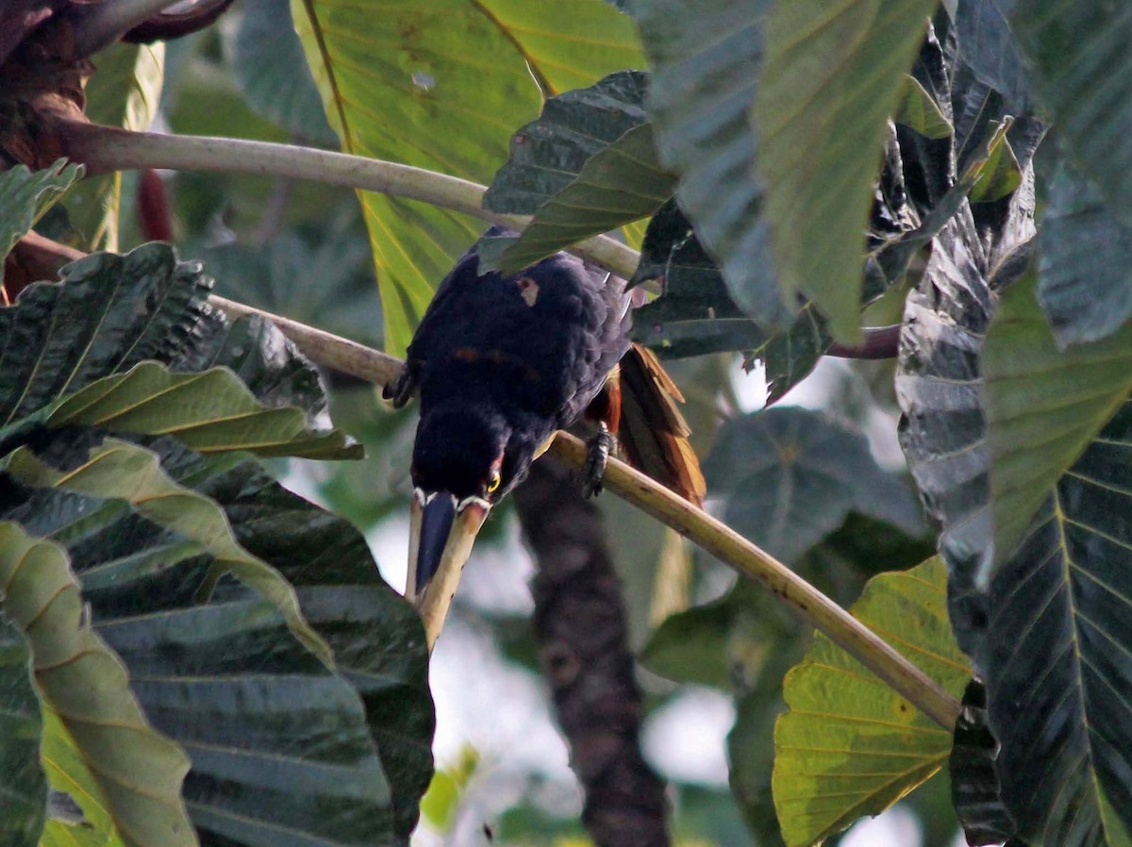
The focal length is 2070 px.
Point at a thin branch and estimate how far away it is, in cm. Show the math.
Pixel: (690, 529)
Opposite edges: (221, 303), (957, 705)
Size in the image = √((957 - 221)² + (705 - 303)²) = 839 px
True size ≈ 46.4 cm
Distance from the camera = focal length · true size / size in the image = 2070 · 46.4 / 839 = 114.5 cm
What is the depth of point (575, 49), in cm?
153.7
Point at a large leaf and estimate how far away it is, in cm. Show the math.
Pixel: (197, 413)
Opposite edges: (55, 405), (360, 445)
Size in the image = √((360 - 55)² + (445 - 405)²) = 308 px
True size ≈ 15.2 cm
Distance from the camera = focal length · true size / size in the image = 2070 · 15.2 / 308 = 102.2 cm
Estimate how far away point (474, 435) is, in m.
1.46
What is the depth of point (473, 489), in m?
1.43
